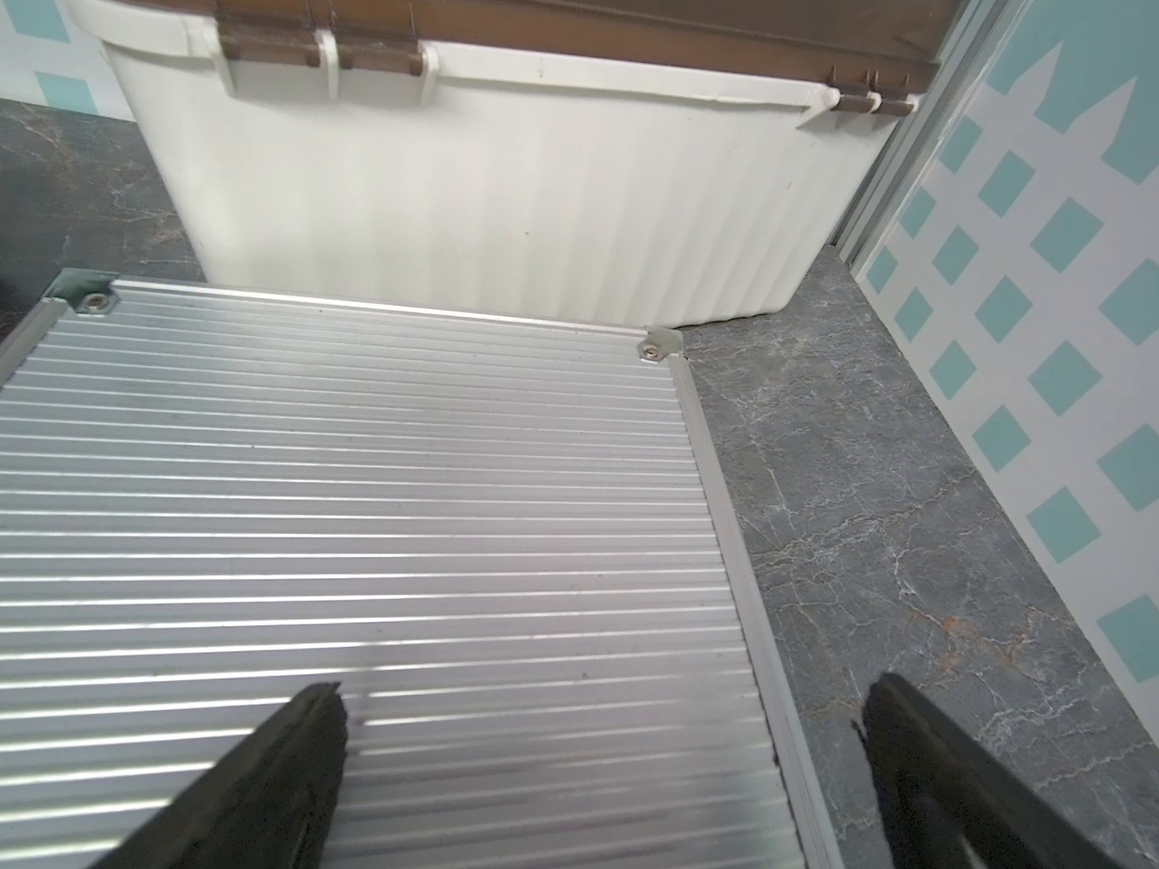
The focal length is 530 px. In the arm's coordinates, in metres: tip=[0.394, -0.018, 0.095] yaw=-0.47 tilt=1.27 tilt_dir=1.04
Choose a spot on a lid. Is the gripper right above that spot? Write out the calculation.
Lid: at (848, 28)
Spot straight below the gripper: (579, 768)
Offset right in the image ≈ 0.091 m
Offset up in the image ≈ 0.239 m
Image right, in the arm's axes = (cos(yaw), sin(yaw)) = (cos(-0.47), sin(-0.47)) = (0.892, -0.453)
Image up, in the arm's axes = (-sin(yaw), cos(yaw)) = (0.453, 0.892)
Move = offset right × image right + offset up × image up = 0.091 × (0.892, -0.453) + 0.239 × (0.453, 0.892) = (0.189, 0.172) m
Target = tip + move = (0.394, -0.018) + (0.189, 0.172) = (0.583, 0.154) m
Length of the move = √(0.189² + 0.172²) = 0.256 m
Lined up (within 0.02 m)? 0.256 ≥ 0.02, so no
